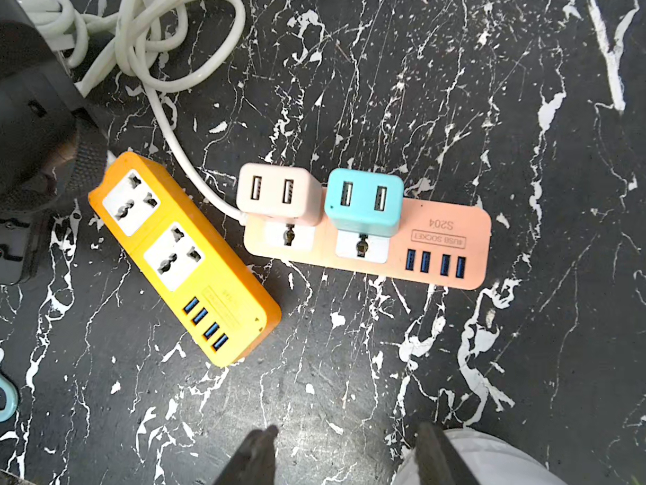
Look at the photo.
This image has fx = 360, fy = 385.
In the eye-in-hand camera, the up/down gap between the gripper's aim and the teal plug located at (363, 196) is 0.025 meters up.
